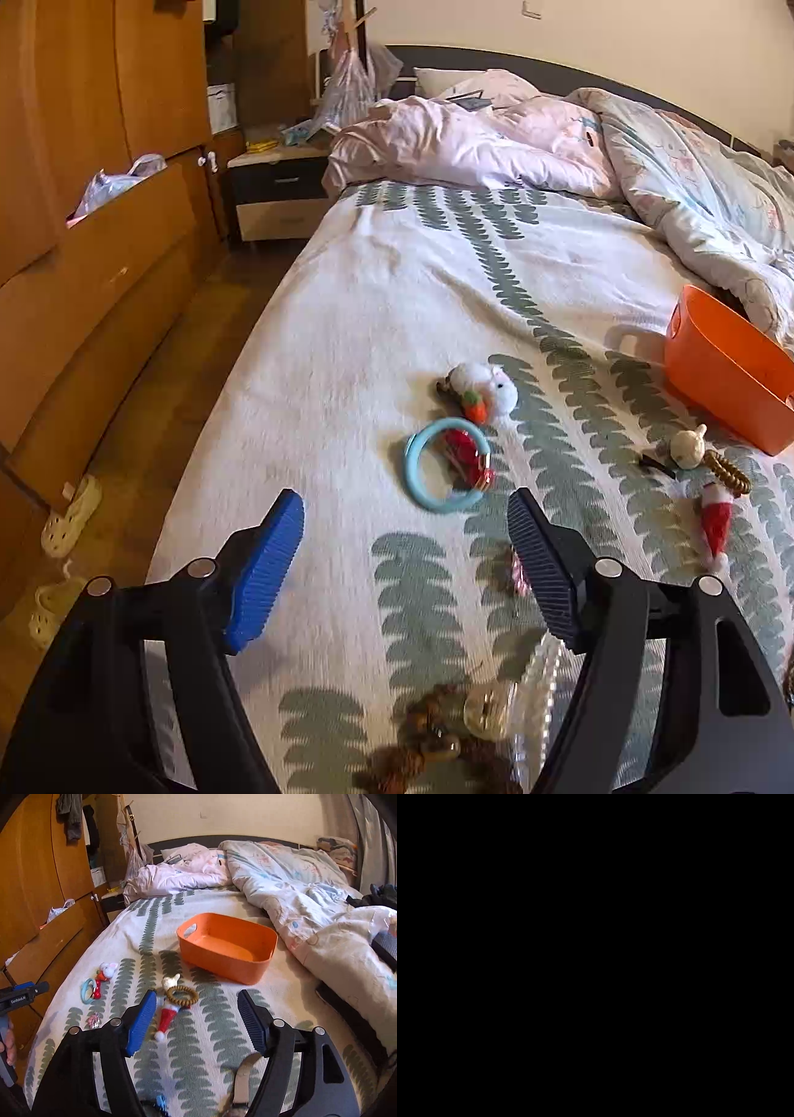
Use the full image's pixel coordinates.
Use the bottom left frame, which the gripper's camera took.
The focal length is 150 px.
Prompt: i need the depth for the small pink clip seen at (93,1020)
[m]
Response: The depth is 0.237 metres.

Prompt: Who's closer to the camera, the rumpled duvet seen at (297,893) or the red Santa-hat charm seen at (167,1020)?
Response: It's the red Santa-hat charm.

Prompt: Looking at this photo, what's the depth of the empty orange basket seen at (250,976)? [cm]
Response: 25.7 centimetres or so.

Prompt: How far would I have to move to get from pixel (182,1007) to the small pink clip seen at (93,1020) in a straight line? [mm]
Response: Just about 190 millimetres.

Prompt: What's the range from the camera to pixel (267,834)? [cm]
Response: I'd say 119.7 centimetres.

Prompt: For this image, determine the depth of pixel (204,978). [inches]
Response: About 11.8 inches.

